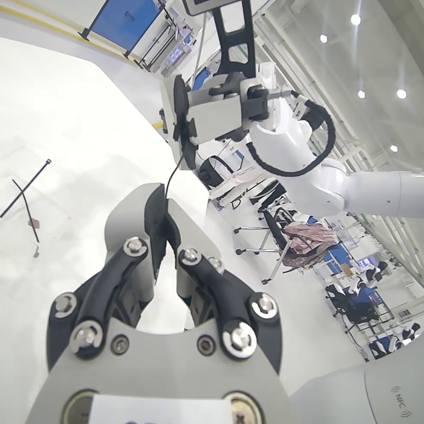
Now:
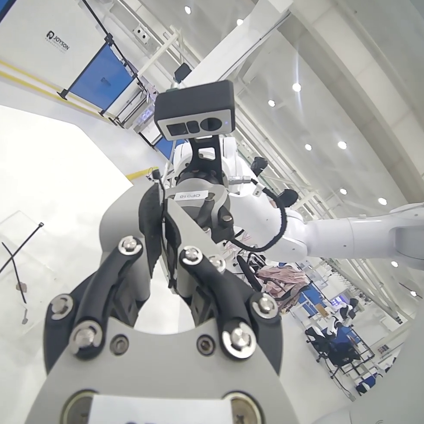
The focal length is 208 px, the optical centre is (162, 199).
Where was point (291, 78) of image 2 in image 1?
[351, 8]
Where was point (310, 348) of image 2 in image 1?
[328, 303]
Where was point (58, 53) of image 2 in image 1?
out of view
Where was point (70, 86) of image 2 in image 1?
[91, 24]
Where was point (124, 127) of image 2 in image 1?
[150, 71]
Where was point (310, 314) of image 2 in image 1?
[333, 272]
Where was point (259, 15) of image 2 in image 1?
out of view
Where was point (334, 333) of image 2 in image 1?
[356, 292]
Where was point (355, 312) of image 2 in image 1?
[381, 275]
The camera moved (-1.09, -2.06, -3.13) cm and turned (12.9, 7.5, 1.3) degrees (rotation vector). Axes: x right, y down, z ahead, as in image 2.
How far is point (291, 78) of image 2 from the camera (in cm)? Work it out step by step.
Match in image 1: (351, 8)
Lens distortion: too large to triangulate
Depth by eye ≈ 372.1 cm
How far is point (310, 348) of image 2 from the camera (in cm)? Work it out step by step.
Match in image 1: (328, 303)
Lens distortion: too large to triangulate
Depth by eye ≈ 339.0 cm
